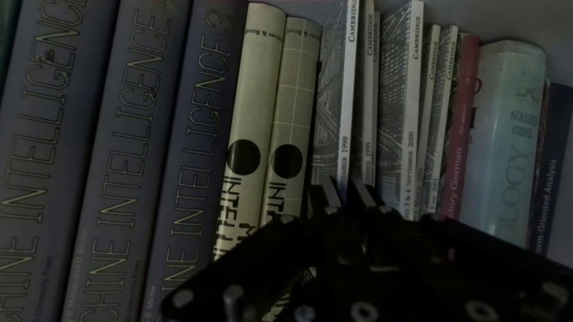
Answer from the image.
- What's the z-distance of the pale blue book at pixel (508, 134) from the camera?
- About 183 mm.
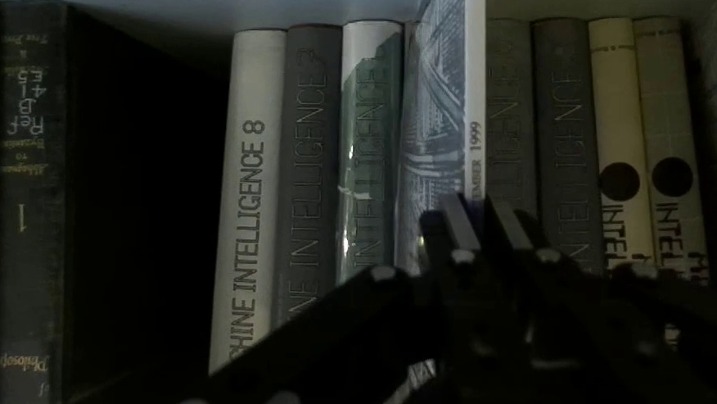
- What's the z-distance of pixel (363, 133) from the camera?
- About 350 mm.
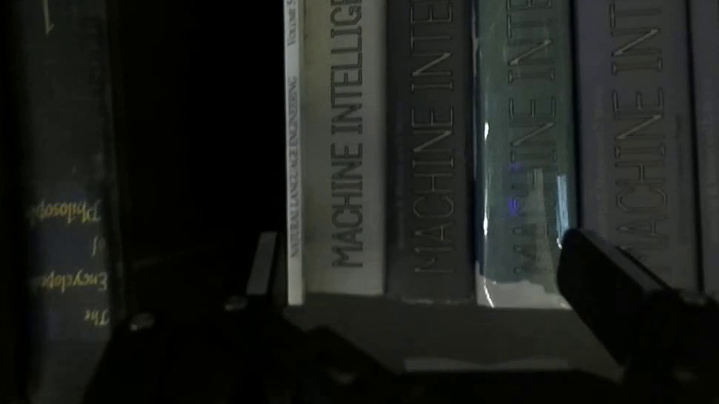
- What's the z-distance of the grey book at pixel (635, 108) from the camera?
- About 216 mm.
